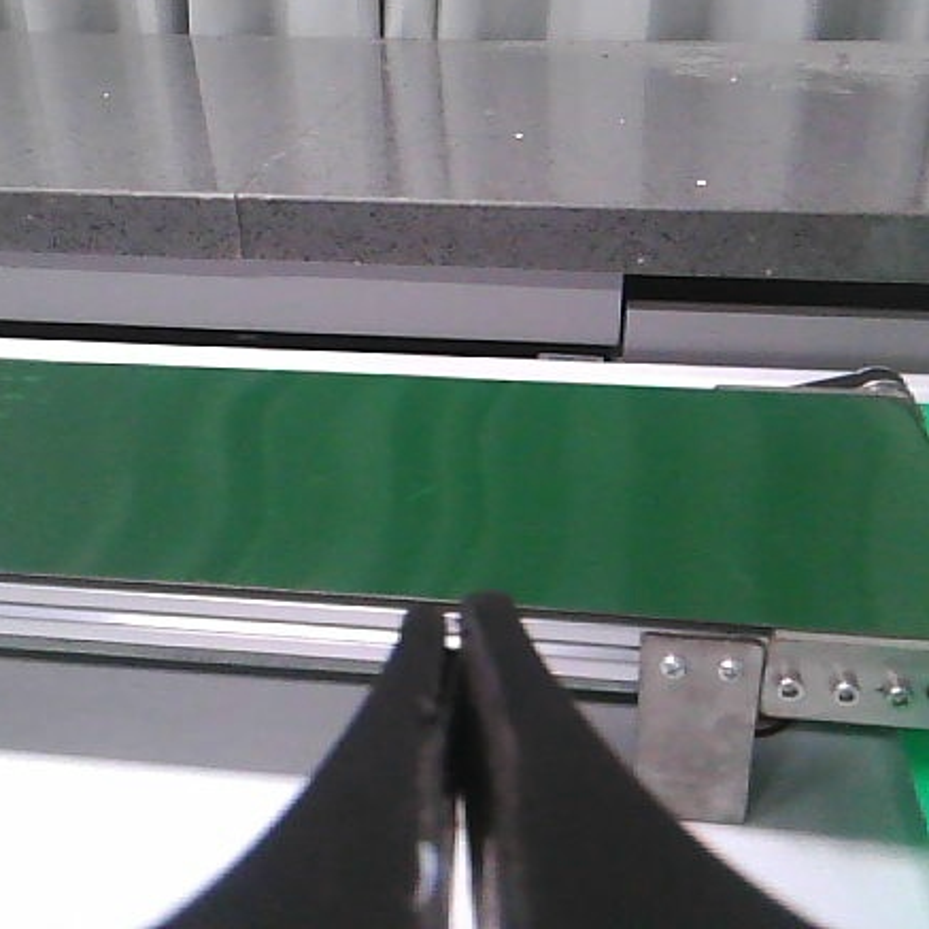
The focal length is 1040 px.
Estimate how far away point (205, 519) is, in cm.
34.4
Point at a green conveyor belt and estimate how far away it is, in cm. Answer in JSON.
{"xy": [415, 470], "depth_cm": 37.1}
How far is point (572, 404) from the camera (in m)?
0.41
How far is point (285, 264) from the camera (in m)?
0.61
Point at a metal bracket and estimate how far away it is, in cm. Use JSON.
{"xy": [700, 721], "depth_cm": 30.5}
